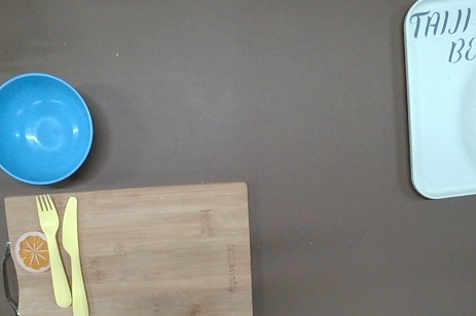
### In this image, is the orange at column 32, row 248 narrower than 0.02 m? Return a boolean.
False

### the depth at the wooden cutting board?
About 0.546 m.

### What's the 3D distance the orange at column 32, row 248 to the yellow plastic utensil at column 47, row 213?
About 0.054 m.

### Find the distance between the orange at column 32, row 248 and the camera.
About 0.543 m.

